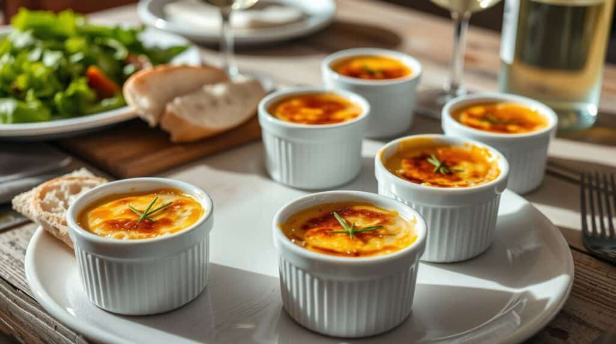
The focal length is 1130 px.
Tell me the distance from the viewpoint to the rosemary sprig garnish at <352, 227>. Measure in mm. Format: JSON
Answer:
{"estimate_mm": 692}
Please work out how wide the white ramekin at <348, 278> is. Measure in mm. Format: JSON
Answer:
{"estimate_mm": 86}
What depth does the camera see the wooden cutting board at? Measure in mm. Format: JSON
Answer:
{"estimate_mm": 941}
